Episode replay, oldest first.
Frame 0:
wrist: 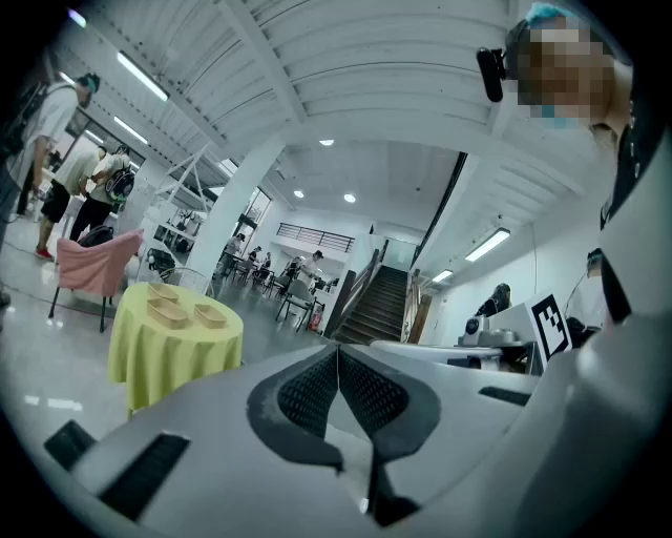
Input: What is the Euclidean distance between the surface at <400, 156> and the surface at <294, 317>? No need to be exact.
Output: Straight line: 18 feet.
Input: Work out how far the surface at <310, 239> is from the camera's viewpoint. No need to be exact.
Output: Its depth is about 24 feet.
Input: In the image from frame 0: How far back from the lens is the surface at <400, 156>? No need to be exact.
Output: The camera is 14 feet from the surface at <400, 156>.
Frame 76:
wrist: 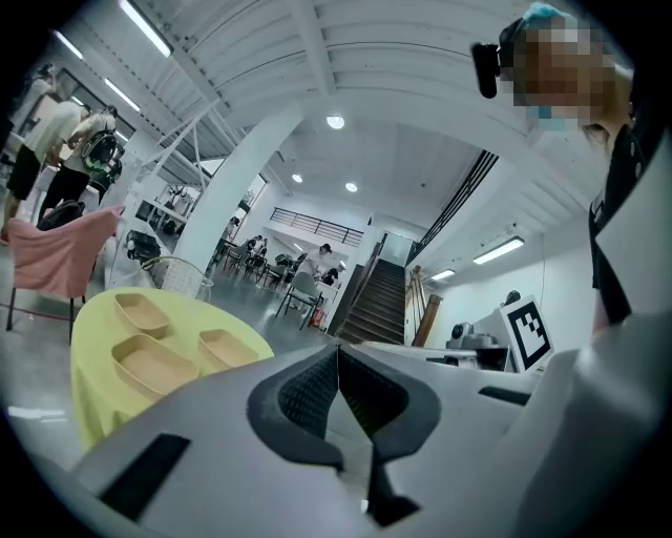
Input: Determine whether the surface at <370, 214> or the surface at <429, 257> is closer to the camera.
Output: I'd say the surface at <429, 257>.
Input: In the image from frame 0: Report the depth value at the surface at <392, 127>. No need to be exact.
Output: The surface at <392, 127> sits about 4 feet away.
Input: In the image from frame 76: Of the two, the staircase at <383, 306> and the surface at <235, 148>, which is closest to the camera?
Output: The nearer one is the surface at <235, 148>.
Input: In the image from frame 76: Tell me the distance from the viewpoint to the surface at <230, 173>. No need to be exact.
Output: Roughly 4 feet.
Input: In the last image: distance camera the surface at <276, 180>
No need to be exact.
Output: The surface at <276, 180> sits about 23 feet away.
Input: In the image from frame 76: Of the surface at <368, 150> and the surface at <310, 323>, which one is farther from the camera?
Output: That's the surface at <368, 150>.
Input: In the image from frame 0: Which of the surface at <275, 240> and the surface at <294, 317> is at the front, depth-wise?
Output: The nearer one is the surface at <294, 317>.
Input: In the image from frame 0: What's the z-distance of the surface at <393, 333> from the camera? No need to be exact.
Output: 10 feet, roughly.
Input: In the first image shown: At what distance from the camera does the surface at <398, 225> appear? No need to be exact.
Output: Depth: 24 feet.
